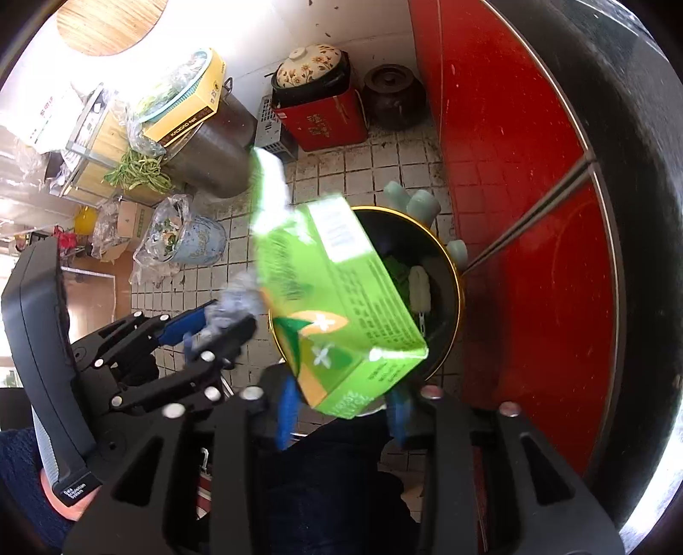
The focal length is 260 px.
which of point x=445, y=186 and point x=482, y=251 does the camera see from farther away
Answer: point x=445, y=186
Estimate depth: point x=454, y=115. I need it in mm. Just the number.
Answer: 419
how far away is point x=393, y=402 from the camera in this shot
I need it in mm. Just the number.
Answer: 84
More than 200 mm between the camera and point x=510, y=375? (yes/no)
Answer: yes
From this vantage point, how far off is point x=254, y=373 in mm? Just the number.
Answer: 930
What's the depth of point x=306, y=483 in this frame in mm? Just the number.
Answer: 279
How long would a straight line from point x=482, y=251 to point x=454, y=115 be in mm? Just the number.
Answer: 283
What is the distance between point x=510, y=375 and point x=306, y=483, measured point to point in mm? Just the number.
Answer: 304
